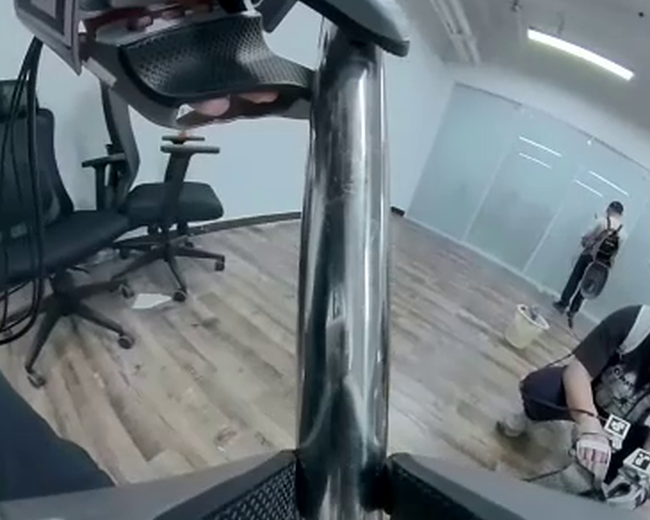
the spot at [248, 196] vs the spot at [177, 333] closest:
the spot at [177, 333]
measured depth of the spot at [492, 148]:
3.7 m
camera-to-spot at [567, 259] distance:
3.1 m
depth offset the spot at [455, 234] relative to the spot at [175, 348]:
3.1 m
the spot at [460, 159] depth (from camera):
4.0 m
